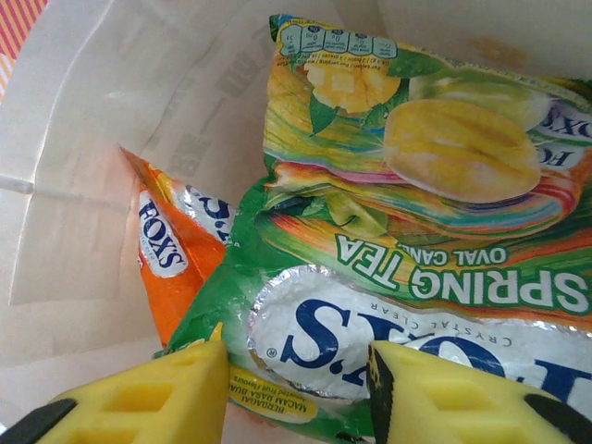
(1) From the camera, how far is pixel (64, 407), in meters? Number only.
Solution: 0.061
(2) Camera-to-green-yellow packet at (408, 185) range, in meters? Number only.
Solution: 0.106
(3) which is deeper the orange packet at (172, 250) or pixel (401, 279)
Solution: orange packet at (172, 250)
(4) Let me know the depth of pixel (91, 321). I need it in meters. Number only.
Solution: 0.142
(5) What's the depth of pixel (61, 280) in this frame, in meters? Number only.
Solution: 0.131
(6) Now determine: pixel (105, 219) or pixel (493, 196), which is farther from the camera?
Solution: pixel (105, 219)
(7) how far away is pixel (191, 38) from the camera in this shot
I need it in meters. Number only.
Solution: 0.132
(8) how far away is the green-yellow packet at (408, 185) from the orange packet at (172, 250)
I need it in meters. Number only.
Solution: 0.089
